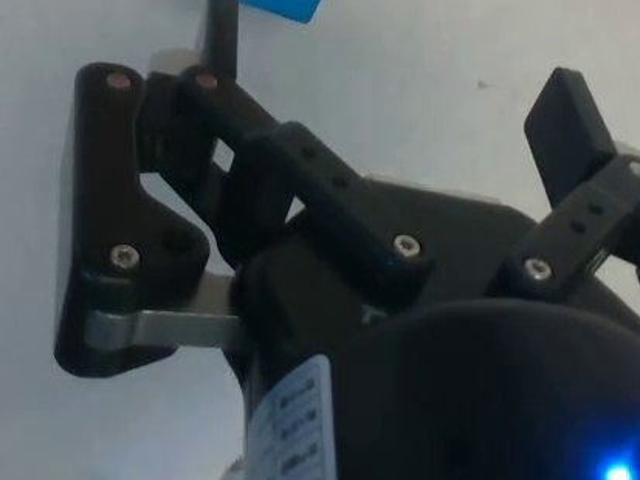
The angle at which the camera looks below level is 49°.
